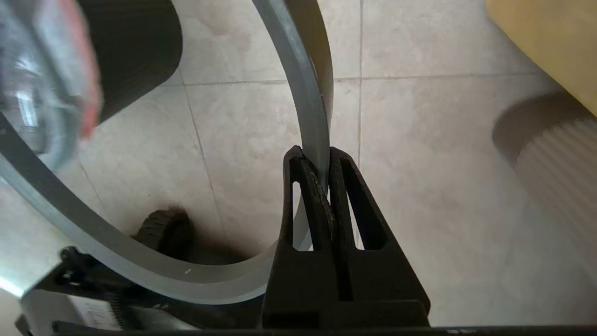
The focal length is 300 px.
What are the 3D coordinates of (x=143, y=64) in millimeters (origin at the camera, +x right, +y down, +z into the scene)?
(-196, -132, 386)

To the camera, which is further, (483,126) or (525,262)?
(525,262)

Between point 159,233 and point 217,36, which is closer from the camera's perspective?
point 217,36

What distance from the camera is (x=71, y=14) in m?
0.249

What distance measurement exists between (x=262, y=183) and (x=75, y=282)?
14.01 inches

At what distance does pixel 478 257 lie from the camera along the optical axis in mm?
613

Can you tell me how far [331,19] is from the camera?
432 millimetres

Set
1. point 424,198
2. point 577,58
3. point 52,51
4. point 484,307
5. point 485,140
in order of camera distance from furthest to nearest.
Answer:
1. point 484,307
2. point 424,198
3. point 485,140
4. point 577,58
5. point 52,51

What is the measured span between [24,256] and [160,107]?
2.491ft

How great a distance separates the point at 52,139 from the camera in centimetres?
28.5

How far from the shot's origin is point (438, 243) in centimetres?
61.2

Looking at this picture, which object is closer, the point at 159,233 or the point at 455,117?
the point at 455,117

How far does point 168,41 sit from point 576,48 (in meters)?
0.493

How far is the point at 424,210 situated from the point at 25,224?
102.0 centimetres

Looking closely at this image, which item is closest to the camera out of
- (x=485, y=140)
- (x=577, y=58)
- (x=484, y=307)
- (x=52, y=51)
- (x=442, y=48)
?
(x=52, y=51)

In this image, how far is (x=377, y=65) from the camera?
454 millimetres

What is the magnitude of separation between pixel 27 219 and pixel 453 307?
1.117 metres

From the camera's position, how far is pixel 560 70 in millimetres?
327

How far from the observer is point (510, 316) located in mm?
685

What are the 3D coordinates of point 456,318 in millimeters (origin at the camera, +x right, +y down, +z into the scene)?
(387, 368, 722)

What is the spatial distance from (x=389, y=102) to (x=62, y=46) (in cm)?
41.3

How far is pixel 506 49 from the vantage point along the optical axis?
414mm

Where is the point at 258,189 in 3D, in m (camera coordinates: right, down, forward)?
(-0.080, 0.046, 0.621)
